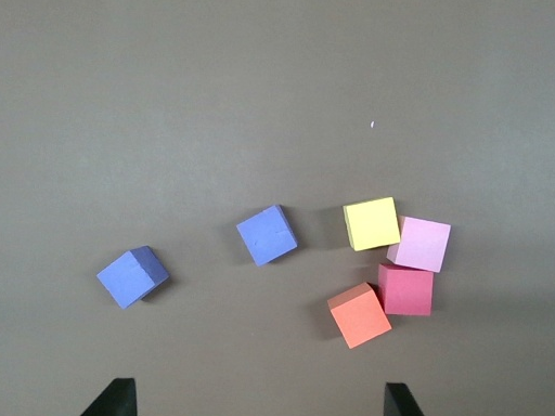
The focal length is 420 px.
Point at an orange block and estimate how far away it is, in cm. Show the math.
Location: (357, 310)
Opposite edges: (346, 290), (371, 338)
Span in the image = √((371 - 346)² + (338 - 290)²) = 54 px
True span ≈ 7.3 cm
Depth = focal length · true span / span in the image = 420 · 7.3 / 54 = 56.8 cm
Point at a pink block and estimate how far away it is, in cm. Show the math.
Location: (420, 250)
Opposite edges: (412, 267), (423, 220)
Span in the image = √((423 - 412)² + (267 - 220)²) = 48 px
True span ≈ 6.1 cm
Depth = focal length · true span / span in the image = 420 · 6.1 / 48 = 53.4 cm
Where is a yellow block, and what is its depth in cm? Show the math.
Location: (372, 219)
Opposite edges: (347, 229), (397, 219)
Span in the image = √((397 - 347)² + (229 - 219)²) = 51 px
True span ≈ 6.5 cm
Depth = focal length · true span / span in the image = 420 · 6.5 / 51 = 53.5 cm
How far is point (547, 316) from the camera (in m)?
0.602
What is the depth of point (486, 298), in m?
0.603
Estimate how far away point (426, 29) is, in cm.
57.2
